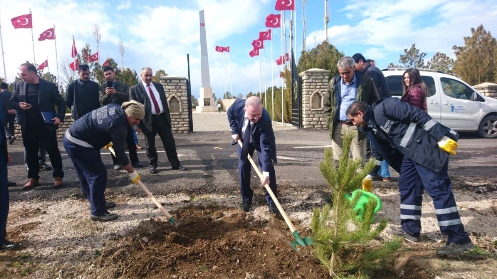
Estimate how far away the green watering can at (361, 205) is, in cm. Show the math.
Edge pixels: (346, 198), (380, 198)
Physical span ~ 30.1 cm
Span in the image = 380 - 346 = 34 px
Focal length ~ 290 px
Distance = focal length * physical span / span in the image = 290 * 30.1 / 34 = 256.7 cm
